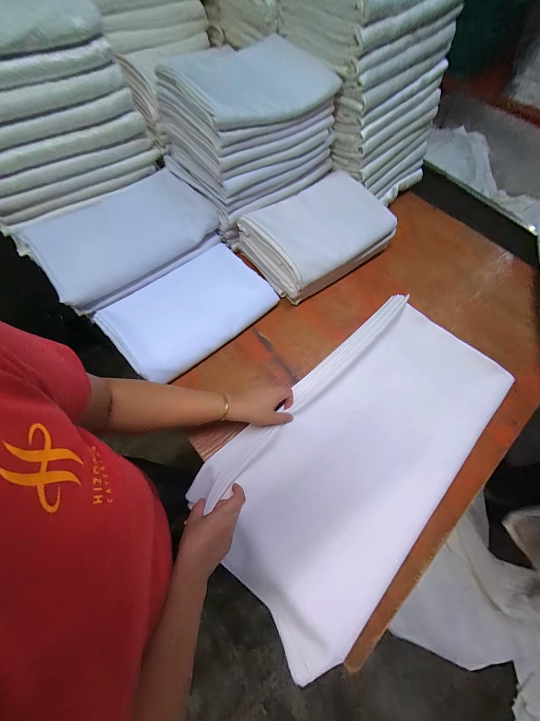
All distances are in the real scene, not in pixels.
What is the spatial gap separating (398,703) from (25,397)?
1499mm

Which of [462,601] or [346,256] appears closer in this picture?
[346,256]

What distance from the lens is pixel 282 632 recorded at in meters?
0.407

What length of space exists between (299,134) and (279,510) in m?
0.860

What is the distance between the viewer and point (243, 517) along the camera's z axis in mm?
483

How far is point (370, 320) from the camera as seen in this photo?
2.122 ft

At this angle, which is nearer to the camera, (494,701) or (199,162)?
(199,162)

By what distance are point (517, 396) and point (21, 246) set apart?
1226 millimetres

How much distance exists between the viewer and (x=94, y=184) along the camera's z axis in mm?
648

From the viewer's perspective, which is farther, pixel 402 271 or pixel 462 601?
pixel 462 601

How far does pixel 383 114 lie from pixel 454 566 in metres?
1.513

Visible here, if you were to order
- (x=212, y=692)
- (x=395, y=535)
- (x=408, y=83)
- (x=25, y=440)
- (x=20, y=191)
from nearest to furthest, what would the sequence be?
(x=25, y=440), (x=395, y=535), (x=20, y=191), (x=408, y=83), (x=212, y=692)

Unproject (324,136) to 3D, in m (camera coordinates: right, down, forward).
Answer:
(0.145, -0.597, 0.677)

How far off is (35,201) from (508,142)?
1.984 metres

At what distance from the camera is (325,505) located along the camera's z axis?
48.8 cm

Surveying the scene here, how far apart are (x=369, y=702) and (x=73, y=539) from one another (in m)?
1.385

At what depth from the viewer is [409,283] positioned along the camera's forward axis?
0.740 m

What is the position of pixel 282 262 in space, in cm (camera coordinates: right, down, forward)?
(3.1, -24.2, 63.0)

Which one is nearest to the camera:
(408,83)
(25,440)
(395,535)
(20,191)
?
(25,440)

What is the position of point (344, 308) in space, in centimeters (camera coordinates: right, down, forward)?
(20.4, -14.3, 69.8)

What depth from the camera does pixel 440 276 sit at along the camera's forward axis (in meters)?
0.755

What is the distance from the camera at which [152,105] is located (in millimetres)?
618

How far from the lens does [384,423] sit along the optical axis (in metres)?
0.522
